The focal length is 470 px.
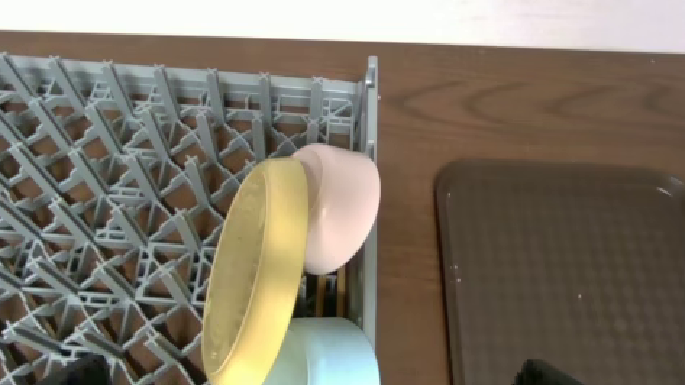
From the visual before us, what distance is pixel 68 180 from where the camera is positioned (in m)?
0.48

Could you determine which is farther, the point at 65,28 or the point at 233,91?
the point at 65,28

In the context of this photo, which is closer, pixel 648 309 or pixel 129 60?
pixel 648 309

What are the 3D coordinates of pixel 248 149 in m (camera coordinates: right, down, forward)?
(-0.105, -0.047, 0.519)

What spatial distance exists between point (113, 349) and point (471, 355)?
12.82 inches

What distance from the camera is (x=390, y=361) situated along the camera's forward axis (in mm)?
434

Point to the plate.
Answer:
[254, 280]

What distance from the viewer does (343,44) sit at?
2.080 feet

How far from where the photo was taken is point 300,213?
290 millimetres

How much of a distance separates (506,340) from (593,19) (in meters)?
0.44

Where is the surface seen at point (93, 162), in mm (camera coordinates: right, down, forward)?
(-263, -31, 483)

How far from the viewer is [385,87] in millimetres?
603

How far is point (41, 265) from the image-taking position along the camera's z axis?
14.26 inches

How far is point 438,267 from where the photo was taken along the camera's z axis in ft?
1.60

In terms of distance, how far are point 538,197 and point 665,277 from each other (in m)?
0.15

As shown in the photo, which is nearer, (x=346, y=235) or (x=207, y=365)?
(x=207, y=365)

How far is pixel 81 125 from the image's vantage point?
1.716 feet

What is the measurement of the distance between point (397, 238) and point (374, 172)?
0.391ft
